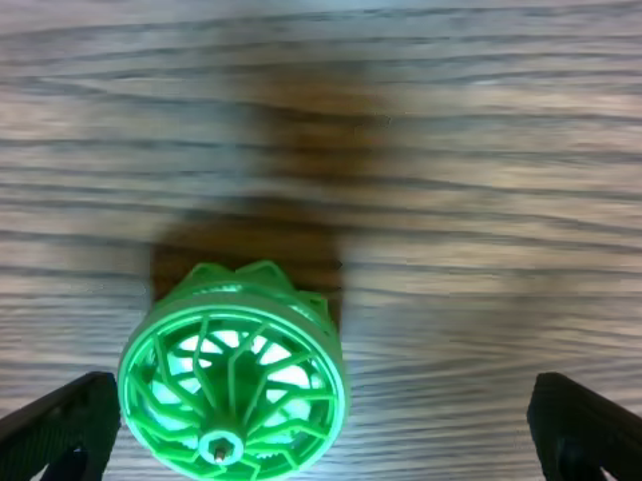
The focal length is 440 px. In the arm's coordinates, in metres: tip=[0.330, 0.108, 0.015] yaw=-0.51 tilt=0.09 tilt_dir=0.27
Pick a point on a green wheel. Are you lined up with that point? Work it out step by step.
Green wheel: pixel (236, 392)
Where the gripper would land: (316, 398)
Offset right in the image ≈ -0.016 m
Offset up in the image ≈ 0.006 m
Image right, in the arm's axes = (cos(yaw), sin(yaw)) = (cos(-0.51), sin(-0.51)) = (0.873, -0.488)
Image up, in the arm's axes = (-sin(yaw), cos(yaw)) = (0.488, 0.873)
Move = offset right × image right + offset up × image up = -0.016 × (0.873, -0.488) + 0.006 × (0.488, 0.873) = (-0.011, 0.013) m
Goal = tip + move = (0.330, 0.108) + (-0.011, 0.013) = (0.319, 0.121) m
Length of the move = √((-0.011)² + 0.013²) = 0.017 m
Lined up (within 0.02 m)? 0.017 < 0.02, so yes
